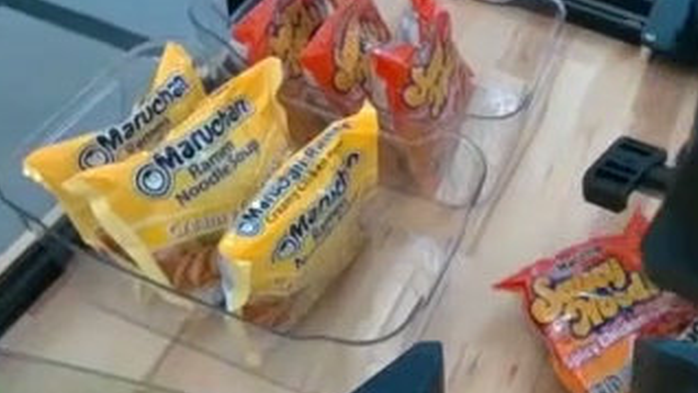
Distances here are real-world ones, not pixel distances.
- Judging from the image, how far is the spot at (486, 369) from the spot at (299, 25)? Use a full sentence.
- The real-world distance between the spot at (486, 369) and the spot at (299, 25) is approximately 30.7 centimetres.
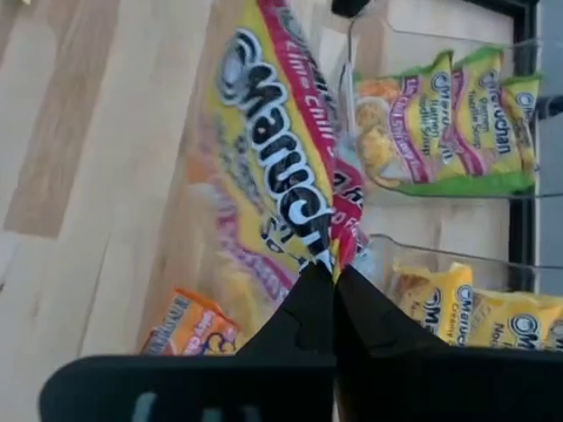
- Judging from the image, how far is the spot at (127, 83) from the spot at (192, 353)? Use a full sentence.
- The real-world distance between the spot at (127, 83) and the spot at (192, 353) is approximately 27.2 centimetres.
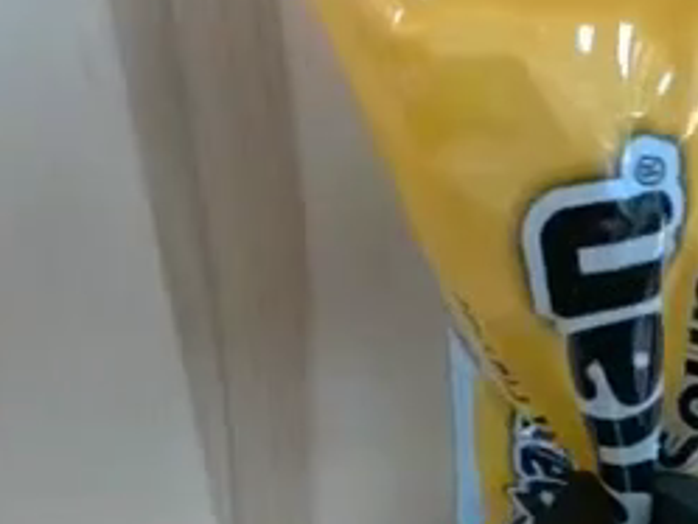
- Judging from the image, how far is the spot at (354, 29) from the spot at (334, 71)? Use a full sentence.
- The real-world distance between the spot at (354, 29) and the spot at (334, 71) is approximately 0.7 centimetres.
